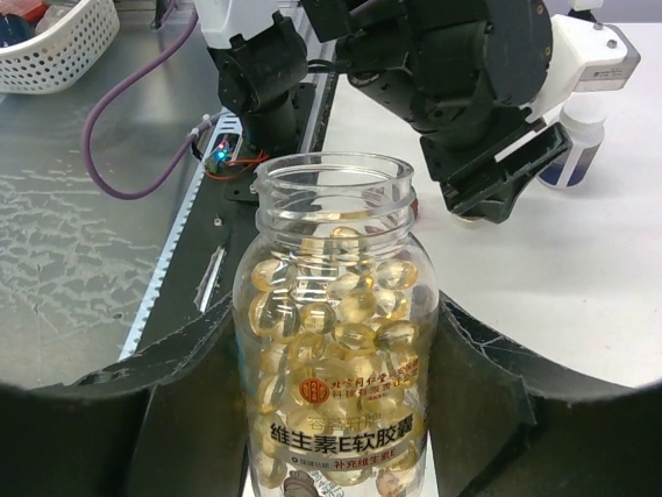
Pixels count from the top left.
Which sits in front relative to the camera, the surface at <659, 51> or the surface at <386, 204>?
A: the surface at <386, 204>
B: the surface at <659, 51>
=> A: the surface at <386, 204>
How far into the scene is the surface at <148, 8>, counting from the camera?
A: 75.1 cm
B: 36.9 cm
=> A: 75.1 cm
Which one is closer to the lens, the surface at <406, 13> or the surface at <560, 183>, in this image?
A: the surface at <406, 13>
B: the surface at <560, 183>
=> A: the surface at <406, 13>
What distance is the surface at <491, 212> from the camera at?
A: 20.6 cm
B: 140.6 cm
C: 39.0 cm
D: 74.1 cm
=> C: 39.0 cm
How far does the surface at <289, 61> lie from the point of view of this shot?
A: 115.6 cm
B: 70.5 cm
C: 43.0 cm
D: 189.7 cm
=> C: 43.0 cm
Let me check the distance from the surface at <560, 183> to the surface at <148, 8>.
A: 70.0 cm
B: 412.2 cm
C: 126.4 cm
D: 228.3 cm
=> A: 70.0 cm
